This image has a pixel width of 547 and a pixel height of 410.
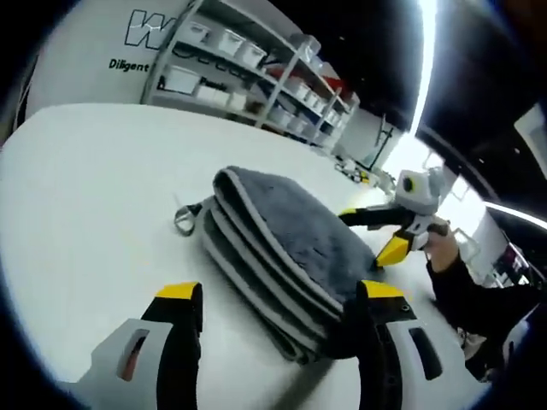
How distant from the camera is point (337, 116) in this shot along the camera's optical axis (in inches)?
145.22

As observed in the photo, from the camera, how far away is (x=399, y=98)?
3096 mm

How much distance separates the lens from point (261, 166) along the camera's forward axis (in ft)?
1.44

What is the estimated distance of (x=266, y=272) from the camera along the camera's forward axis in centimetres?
11.8

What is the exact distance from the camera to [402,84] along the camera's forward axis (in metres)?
2.42

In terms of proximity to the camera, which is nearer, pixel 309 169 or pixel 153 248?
pixel 153 248

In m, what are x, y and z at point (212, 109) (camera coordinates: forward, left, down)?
(2.322, 0.955, -1.401)

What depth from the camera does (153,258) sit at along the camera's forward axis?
0.12 m

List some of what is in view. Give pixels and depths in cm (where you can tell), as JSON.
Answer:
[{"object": "white desk", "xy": [94, 188]}, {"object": "grey towel", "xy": [286, 256], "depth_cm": 11.6}]

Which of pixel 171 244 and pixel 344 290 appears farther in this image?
pixel 171 244

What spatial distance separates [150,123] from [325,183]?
57.7 cm

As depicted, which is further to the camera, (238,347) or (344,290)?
(344,290)

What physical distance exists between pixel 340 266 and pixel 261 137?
29.62 inches

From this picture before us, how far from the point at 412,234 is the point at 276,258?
20.3 centimetres

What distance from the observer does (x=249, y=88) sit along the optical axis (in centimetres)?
251.4

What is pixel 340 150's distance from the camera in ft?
18.41

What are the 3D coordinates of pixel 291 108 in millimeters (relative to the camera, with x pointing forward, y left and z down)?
(3558, -315, -2087)

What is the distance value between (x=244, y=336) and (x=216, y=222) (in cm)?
9.3
